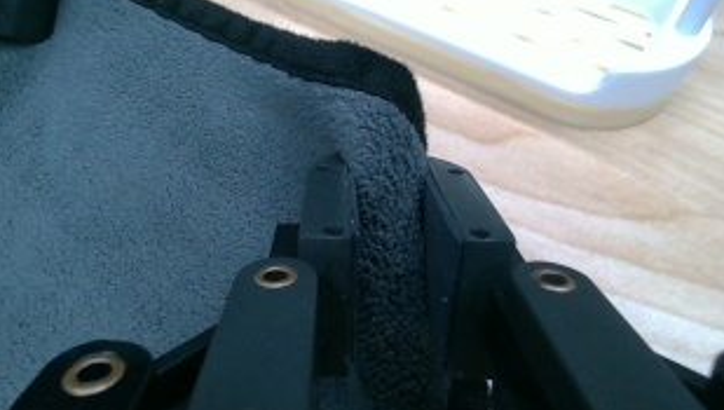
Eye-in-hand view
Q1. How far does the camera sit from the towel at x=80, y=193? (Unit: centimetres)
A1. 12.3

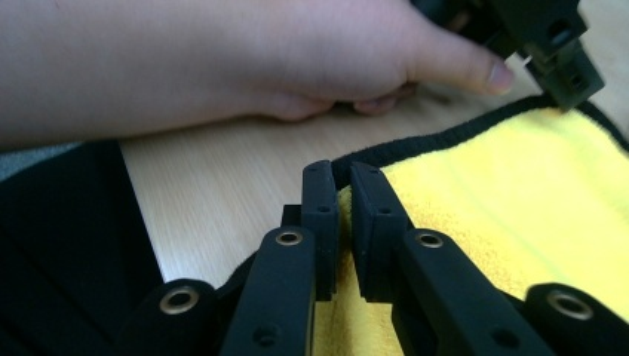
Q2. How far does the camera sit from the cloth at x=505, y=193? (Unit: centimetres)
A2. 17.4

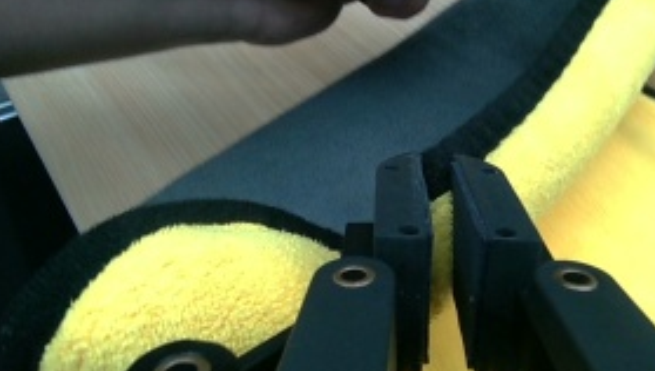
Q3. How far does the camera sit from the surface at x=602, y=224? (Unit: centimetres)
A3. 20.5

